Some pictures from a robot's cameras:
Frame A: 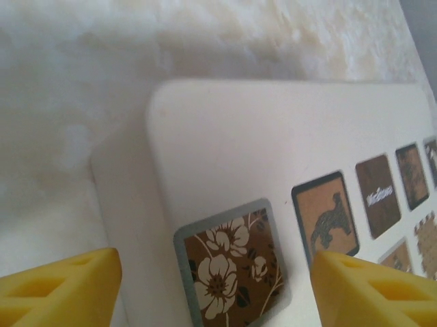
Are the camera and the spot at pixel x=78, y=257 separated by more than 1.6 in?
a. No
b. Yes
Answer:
b. Yes
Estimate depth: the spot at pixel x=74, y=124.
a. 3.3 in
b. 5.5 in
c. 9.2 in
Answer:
b. 5.5 in
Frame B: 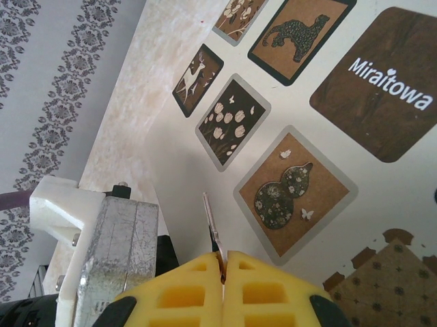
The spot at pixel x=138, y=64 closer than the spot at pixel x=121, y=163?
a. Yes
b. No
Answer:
b. No
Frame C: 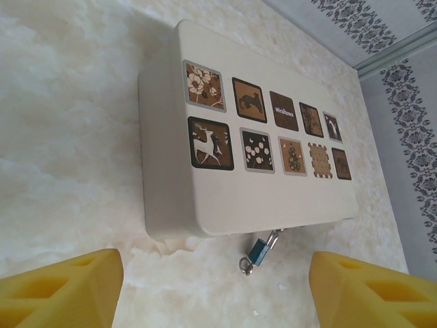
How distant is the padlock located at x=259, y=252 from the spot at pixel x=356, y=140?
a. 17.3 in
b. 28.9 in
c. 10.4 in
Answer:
a. 17.3 in
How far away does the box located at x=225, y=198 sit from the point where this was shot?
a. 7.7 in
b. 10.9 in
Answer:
a. 7.7 in
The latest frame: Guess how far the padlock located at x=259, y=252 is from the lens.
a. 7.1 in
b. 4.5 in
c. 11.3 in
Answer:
c. 11.3 in
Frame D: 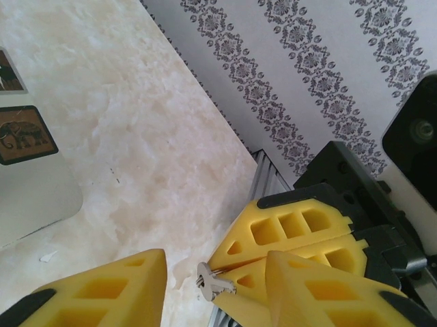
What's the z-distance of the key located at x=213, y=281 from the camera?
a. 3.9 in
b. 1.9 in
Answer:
a. 3.9 in
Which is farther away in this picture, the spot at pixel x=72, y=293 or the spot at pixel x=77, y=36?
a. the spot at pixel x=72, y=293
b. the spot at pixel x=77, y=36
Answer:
b. the spot at pixel x=77, y=36
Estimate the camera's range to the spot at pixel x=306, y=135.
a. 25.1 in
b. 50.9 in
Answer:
a. 25.1 in
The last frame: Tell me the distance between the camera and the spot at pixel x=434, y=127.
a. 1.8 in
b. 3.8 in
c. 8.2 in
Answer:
b. 3.8 in
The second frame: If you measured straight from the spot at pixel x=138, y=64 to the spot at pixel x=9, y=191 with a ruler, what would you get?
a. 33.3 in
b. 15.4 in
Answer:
b. 15.4 in
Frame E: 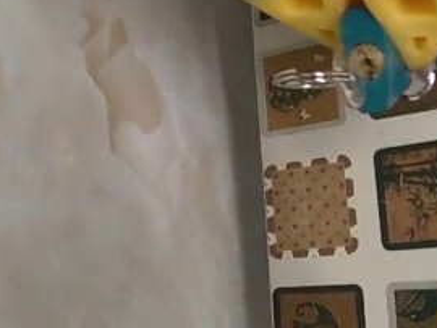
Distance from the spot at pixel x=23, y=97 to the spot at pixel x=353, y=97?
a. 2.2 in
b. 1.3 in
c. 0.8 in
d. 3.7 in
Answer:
d. 3.7 in
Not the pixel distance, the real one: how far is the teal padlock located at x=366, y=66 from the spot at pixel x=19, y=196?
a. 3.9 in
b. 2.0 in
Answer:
a. 3.9 in
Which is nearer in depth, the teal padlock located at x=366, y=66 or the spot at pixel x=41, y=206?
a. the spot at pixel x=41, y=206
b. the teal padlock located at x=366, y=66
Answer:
b. the teal padlock located at x=366, y=66
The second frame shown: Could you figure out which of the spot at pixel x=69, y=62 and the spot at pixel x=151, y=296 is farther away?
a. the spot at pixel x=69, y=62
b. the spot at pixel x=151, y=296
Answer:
a. the spot at pixel x=69, y=62
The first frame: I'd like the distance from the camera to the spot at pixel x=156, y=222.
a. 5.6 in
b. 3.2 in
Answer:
b. 3.2 in
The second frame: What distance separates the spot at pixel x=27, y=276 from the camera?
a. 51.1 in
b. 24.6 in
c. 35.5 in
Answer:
b. 24.6 in
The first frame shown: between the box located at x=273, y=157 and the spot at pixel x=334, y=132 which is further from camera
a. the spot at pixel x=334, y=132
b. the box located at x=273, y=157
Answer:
a. the spot at pixel x=334, y=132
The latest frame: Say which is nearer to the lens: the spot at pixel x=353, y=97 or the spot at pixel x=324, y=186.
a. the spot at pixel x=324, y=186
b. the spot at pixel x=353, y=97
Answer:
b. the spot at pixel x=353, y=97
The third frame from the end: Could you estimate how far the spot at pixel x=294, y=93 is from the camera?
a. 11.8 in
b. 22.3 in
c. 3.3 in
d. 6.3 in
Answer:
a. 11.8 in
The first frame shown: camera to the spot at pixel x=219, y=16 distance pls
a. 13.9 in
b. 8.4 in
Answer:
b. 8.4 in
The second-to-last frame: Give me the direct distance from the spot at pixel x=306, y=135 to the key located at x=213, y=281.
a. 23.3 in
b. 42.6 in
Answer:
a. 23.3 in
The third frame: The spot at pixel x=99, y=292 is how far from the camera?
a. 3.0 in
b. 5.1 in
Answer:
a. 3.0 in
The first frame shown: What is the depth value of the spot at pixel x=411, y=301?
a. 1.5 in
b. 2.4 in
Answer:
b. 2.4 in
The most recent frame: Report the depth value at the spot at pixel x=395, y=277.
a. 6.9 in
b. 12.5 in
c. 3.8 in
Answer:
a. 6.9 in
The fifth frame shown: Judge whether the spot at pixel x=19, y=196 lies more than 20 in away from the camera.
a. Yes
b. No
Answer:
b. No
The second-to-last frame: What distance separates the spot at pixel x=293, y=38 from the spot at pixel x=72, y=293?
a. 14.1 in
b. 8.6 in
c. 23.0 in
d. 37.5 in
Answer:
c. 23.0 in
